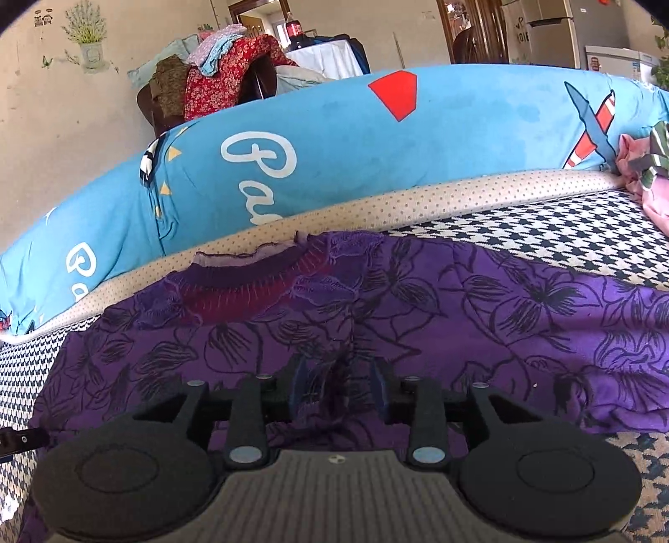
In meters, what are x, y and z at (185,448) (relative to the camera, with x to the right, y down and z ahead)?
(-0.032, 0.033, 0.054)

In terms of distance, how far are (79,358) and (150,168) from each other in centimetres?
24.6

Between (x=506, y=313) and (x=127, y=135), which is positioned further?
(x=127, y=135)

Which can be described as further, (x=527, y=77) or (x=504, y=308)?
(x=527, y=77)

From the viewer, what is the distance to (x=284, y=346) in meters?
0.223

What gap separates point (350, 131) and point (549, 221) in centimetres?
24.4

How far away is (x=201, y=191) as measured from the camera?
33.9cm

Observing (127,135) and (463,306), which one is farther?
(127,135)

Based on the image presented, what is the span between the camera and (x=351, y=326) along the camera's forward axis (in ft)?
0.756

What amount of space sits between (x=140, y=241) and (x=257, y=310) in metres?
0.227

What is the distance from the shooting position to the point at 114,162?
1029mm

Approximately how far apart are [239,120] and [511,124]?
1.102 feet

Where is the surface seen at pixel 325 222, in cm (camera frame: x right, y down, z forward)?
(-1.1, -7.2, 32.8)

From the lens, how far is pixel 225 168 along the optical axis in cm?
33.1

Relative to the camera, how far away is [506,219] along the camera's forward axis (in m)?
0.303

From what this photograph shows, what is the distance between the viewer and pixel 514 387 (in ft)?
0.495

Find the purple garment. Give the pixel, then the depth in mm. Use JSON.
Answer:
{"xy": [418, 309], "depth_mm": 221}

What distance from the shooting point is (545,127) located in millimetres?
303
